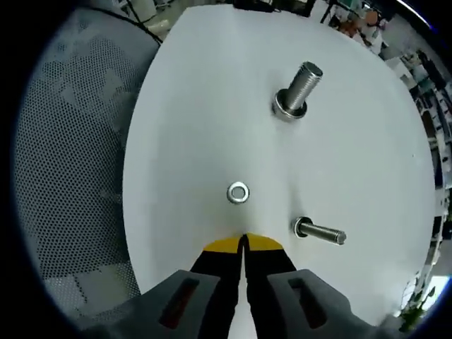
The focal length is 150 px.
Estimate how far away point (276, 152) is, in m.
0.14
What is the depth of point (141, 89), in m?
0.14
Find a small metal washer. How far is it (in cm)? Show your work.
Pixel: (236, 200)
Opposite edges: (238, 181), (238, 203)
Size in the image = 203 - 181 = 22 px
Physical size ≈ 1.9 cm
Distance = focal length · physical size / size in the image = 150 · 1.9 / 22 = 13.0 cm
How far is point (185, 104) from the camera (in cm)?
14.1
